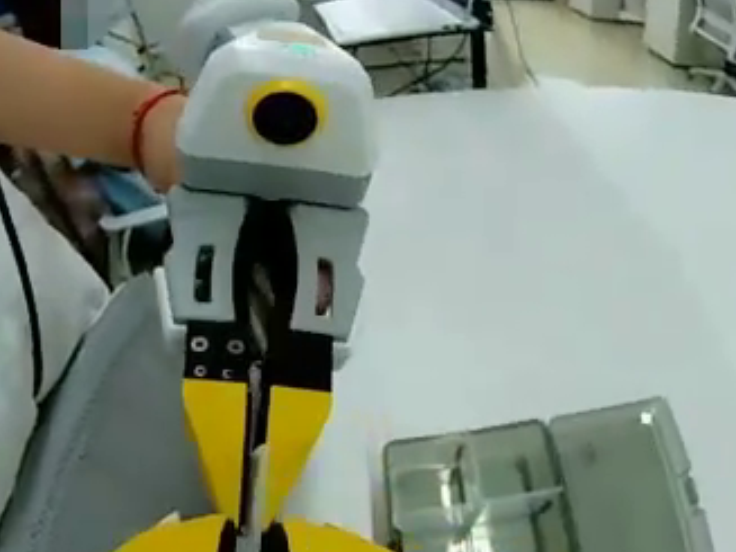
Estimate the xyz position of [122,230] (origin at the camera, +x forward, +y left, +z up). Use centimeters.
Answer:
(98.6, 55.6, 11.1)

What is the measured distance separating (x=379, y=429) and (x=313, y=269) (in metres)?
0.219

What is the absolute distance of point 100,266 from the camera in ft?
3.277

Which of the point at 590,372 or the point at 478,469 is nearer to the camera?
the point at 478,469

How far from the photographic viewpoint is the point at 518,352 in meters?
0.404

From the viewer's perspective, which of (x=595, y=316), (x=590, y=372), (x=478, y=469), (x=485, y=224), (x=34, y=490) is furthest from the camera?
(x=485, y=224)

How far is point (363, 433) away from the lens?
35.8cm

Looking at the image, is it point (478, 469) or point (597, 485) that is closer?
point (597, 485)

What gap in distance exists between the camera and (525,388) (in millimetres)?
377

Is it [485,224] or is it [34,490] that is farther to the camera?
[485,224]

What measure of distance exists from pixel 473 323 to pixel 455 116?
417 mm

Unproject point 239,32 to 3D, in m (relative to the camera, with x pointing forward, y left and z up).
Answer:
(0.159, 0.043, 0.093)

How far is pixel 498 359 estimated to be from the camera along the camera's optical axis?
400 millimetres

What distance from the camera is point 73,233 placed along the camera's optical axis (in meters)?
0.921

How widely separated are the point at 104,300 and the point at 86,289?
0.021 m

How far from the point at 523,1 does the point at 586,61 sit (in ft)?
6.102

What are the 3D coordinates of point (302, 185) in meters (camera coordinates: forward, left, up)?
(0.184, 0.025, 0.036)

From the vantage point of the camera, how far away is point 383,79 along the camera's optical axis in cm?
265.2

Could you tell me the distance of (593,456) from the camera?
11.86 inches

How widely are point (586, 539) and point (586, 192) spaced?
0.429 m

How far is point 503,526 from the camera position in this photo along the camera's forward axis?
29.5cm

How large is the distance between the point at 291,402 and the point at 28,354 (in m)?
0.144

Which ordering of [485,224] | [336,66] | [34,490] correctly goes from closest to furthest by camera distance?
[336,66], [34,490], [485,224]
